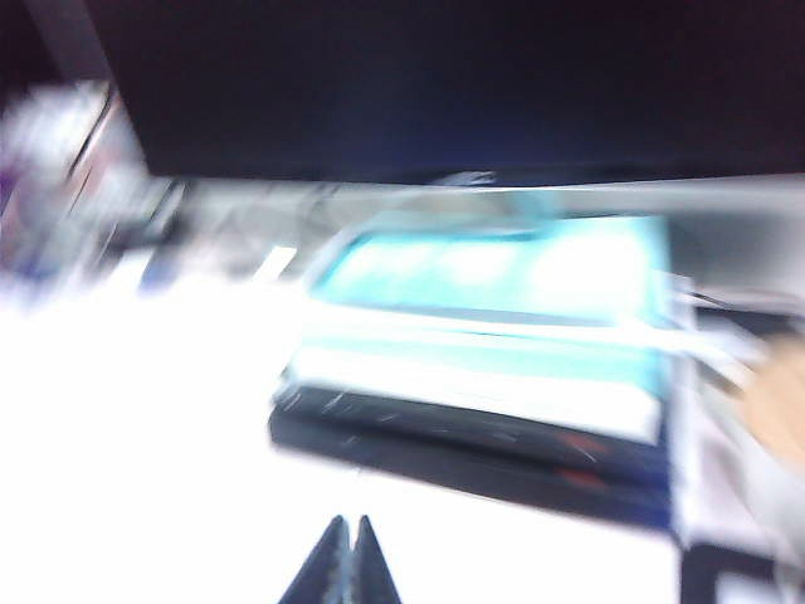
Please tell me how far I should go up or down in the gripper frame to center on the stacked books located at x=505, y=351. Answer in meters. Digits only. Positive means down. 0.146
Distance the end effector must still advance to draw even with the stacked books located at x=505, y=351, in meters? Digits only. 0.246
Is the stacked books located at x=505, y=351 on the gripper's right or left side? right
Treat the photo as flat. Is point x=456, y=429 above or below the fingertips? above
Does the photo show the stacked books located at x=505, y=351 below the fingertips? no
